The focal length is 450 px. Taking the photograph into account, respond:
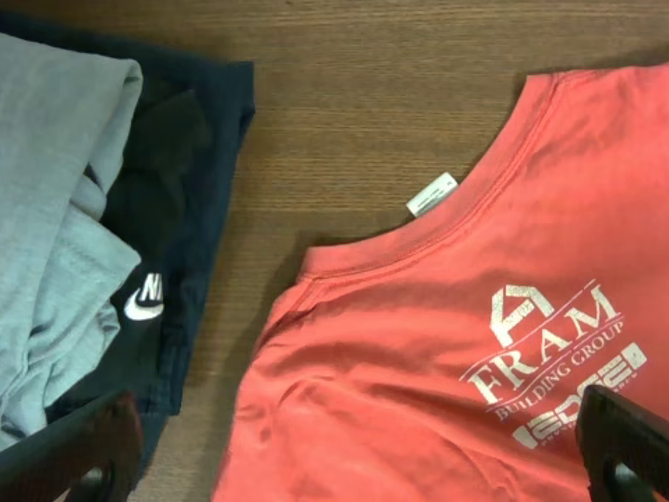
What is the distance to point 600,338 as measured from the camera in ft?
0.894

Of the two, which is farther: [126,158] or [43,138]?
[126,158]

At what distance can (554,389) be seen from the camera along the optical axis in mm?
273

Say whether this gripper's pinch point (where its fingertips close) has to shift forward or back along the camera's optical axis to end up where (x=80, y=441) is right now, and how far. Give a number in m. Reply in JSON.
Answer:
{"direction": "back", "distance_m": 0.017}

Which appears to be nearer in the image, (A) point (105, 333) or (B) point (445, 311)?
(A) point (105, 333)

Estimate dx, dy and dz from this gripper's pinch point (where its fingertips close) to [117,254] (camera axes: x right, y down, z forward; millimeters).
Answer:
(-104, -32, 118)

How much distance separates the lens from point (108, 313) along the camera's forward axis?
0.766 ft

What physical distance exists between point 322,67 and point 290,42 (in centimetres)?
2.6

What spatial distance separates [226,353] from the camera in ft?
0.932

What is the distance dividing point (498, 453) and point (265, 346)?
157 mm

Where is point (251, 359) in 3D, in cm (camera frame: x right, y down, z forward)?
(-5.1, 6.7, 28.3)

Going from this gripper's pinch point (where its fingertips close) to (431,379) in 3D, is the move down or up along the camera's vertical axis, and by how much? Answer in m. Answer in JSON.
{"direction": "down", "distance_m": 0.045}

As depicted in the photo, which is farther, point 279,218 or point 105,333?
point 279,218

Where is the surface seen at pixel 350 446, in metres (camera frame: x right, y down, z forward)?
(0.010, 0.119, 0.275)

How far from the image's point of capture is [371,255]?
27.9 centimetres

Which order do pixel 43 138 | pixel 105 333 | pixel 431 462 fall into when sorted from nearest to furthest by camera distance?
pixel 43 138 → pixel 105 333 → pixel 431 462

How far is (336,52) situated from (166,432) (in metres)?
0.260

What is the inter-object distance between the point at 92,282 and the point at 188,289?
0.188ft

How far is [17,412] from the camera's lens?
22.8 cm

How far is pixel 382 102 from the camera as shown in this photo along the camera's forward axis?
28.4cm

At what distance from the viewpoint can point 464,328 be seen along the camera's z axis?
0.273 m

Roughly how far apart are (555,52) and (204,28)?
224mm

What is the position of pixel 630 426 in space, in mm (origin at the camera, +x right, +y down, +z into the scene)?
(51, 30, 74)

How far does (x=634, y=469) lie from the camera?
0.242 ft

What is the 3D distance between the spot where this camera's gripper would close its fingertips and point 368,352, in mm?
182

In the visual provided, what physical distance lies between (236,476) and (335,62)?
0.869 ft

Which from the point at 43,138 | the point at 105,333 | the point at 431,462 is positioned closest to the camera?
the point at 43,138
